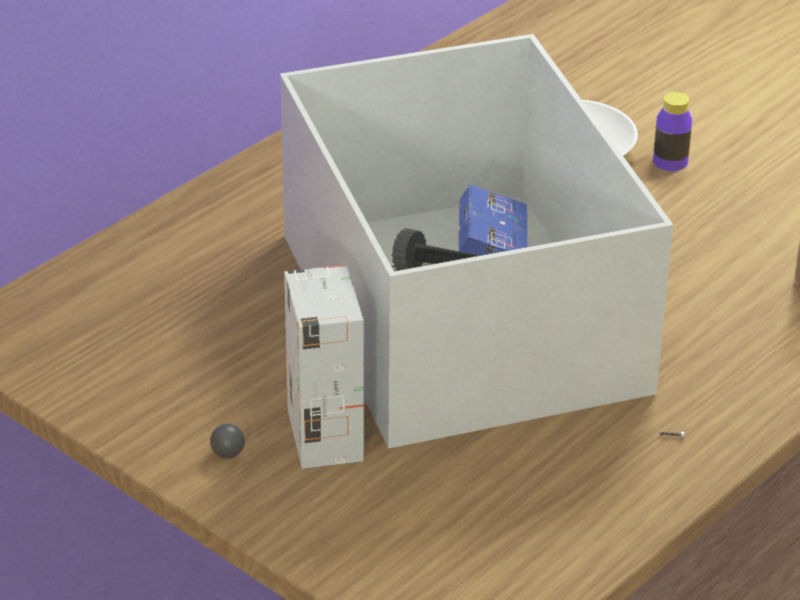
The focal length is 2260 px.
Where along the depth axis is the box at (491,222), counting from the camera? Answer in a sentence.
Answer: The box at (491,222) appears at a camera distance of 2.50 metres.
Say the depth of the bolt at (419,253). Answer in a sentence.
Answer: Relative to the camera, the bolt at (419,253) sits at a depth of 2.46 metres.
Find the depth of the ball at (227,441). Answer in a sentence.
Answer: The camera sees the ball at (227,441) at a depth of 2.29 metres.
If you stretched a string from the ball at (227,441) straight to the bolt at (419,253), how long would it be? Answer in a sentence.
Answer: The straight-line distance between the ball at (227,441) and the bolt at (419,253) is 0.32 metres.
Give me the range from the camera to the point at (402,223). Answer in a sentence.
Answer: The distance between the lens and the point at (402,223) is 2.65 metres.
